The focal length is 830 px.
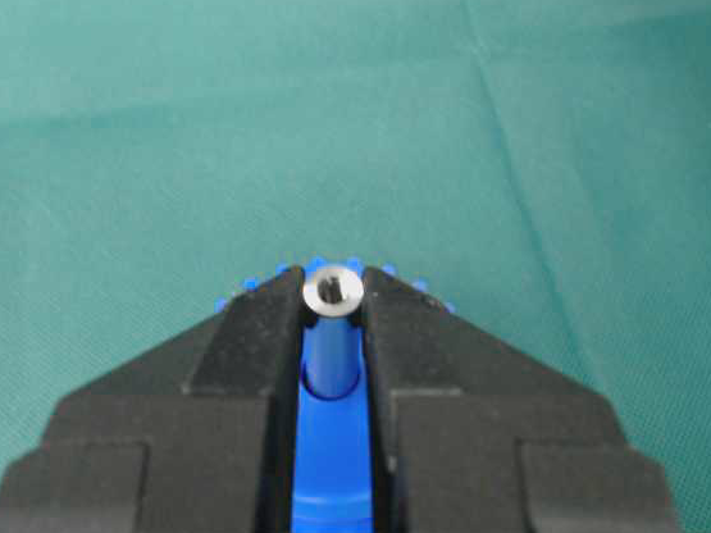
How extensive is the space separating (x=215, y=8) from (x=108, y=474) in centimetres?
25.9

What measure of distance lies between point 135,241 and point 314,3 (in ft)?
0.384

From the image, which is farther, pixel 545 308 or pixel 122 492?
pixel 545 308

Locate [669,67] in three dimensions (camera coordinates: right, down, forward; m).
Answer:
(0.110, -0.070, 0.295)

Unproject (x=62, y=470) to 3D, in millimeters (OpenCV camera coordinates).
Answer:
(-28, 20, 80)

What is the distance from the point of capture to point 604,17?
0.307 metres

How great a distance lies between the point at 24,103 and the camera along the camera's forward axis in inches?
11.27

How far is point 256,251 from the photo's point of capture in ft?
0.843

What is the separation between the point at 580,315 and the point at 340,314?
0.114 metres

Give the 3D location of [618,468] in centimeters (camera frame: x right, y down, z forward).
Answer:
(2.6, 2.0, 8.3)

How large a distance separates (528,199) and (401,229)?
0.042 meters

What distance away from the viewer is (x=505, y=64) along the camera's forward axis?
29.5 cm

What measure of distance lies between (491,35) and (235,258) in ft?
0.417

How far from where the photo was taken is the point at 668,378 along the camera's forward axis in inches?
9.32

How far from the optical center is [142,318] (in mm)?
246

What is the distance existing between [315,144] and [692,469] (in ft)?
0.492

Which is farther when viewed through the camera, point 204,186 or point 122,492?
point 204,186

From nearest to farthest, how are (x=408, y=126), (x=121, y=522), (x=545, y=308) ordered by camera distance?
1. (x=121, y=522)
2. (x=545, y=308)
3. (x=408, y=126)

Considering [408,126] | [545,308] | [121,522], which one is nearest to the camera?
[121,522]

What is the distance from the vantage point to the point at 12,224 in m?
0.262

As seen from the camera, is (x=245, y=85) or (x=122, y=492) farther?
(x=245, y=85)

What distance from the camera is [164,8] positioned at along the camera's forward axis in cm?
30.9

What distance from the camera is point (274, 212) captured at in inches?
10.41
